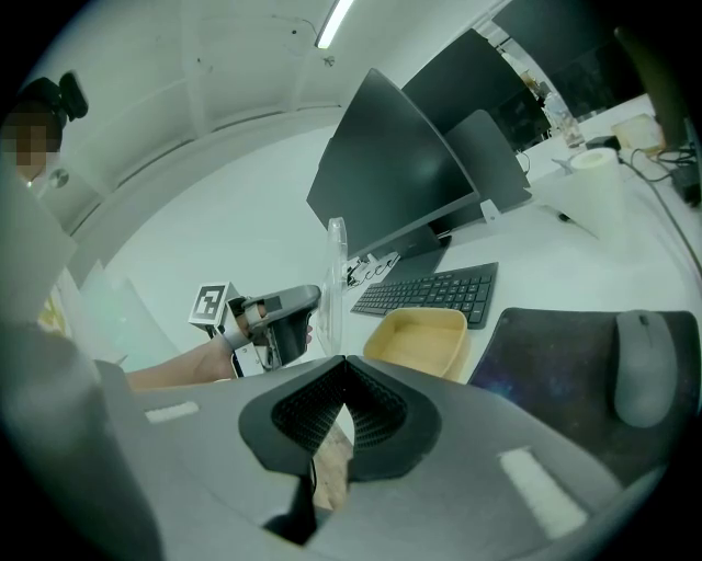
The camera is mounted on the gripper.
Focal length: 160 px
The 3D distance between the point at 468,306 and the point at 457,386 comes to 8.2 inches.
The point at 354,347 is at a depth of 15.4 inches.
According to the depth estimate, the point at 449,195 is 10.3 inches from the camera.
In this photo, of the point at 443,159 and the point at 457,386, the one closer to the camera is the point at 457,386.
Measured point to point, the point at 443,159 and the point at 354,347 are 17.2 inches apart.
